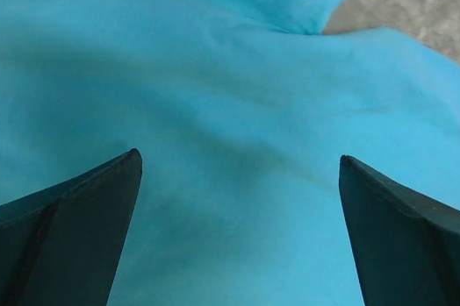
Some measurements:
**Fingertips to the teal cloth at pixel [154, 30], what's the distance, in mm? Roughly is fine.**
81

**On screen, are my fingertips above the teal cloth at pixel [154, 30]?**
no

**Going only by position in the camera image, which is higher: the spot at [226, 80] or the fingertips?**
the spot at [226, 80]

